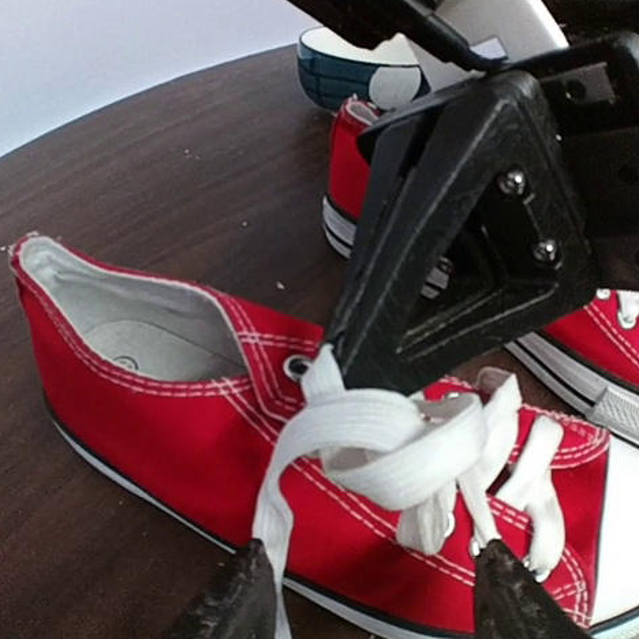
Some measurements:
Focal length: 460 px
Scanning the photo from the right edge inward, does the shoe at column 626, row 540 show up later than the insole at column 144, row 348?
No.
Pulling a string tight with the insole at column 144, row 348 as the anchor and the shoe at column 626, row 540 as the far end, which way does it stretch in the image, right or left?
Right.
